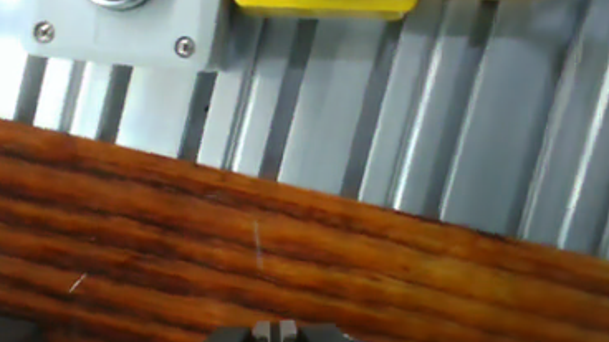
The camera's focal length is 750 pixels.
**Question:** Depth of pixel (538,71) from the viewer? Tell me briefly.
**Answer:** I'd estimate 0.347 meters.

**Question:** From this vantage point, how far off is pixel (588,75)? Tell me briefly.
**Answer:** It's roughly 0.347 meters from the lens.

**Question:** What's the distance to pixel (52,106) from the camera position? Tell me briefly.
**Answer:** The camera is 0.349 meters from pixel (52,106).

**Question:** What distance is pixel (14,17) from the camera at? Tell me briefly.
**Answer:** Roughly 0.344 meters from the viewpoint.

